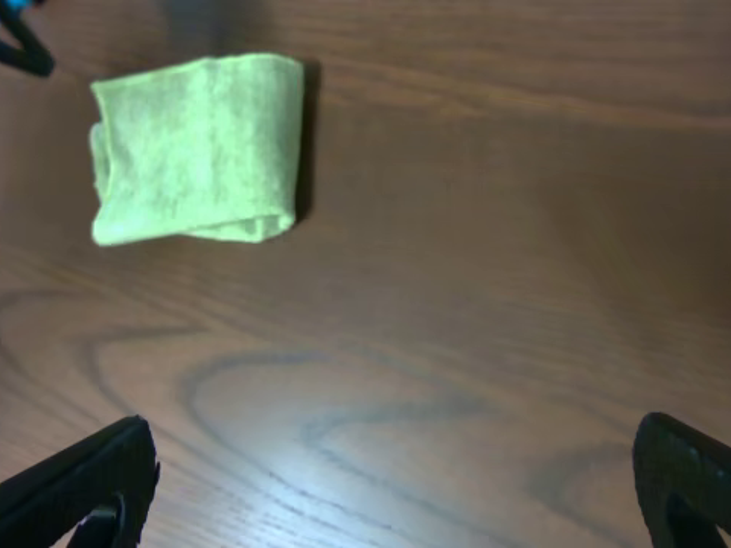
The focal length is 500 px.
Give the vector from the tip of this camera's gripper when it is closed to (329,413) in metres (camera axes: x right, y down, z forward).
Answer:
(-0.026, 0.052, 0.214)

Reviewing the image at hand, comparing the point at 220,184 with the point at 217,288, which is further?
the point at 217,288

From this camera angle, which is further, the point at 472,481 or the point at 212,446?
the point at 212,446

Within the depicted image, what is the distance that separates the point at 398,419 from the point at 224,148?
0.676ft

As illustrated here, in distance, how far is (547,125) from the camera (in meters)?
0.309

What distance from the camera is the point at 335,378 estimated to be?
0.313 metres

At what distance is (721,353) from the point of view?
25.1cm

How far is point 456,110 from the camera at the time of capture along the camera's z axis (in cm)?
33.1

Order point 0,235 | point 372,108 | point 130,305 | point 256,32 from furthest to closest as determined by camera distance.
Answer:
point 0,235 → point 256,32 → point 130,305 → point 372,108

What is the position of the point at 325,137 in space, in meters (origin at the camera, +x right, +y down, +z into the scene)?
(-0.029, -0.098, 0.357)

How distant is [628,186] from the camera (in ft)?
0.935

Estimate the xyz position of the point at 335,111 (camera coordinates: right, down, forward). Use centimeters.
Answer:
(-2.1, -11.8, 36.0)

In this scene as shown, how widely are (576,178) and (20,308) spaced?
43.1 cm

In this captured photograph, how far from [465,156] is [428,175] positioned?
0.027 metres

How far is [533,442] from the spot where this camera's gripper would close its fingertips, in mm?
205

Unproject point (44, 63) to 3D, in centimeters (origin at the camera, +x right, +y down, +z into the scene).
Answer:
(-18.4, -12.2, 29.0)

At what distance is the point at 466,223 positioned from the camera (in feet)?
1.019

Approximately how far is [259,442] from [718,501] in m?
0.286

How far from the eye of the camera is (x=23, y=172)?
0.444 metres

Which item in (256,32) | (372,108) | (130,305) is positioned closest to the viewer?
(372,108)

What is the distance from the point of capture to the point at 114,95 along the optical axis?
1.175 ft

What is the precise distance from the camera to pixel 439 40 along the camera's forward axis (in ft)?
1.142

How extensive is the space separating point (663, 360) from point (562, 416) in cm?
6.2

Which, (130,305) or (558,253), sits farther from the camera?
(130,305)

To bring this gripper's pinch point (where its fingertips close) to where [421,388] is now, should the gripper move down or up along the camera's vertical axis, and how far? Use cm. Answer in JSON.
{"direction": "down", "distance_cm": 3.4}

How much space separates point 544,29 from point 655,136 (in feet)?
0.345

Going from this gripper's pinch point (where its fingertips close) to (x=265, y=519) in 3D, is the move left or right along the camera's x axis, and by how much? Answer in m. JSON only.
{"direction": "left", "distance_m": 0.065}
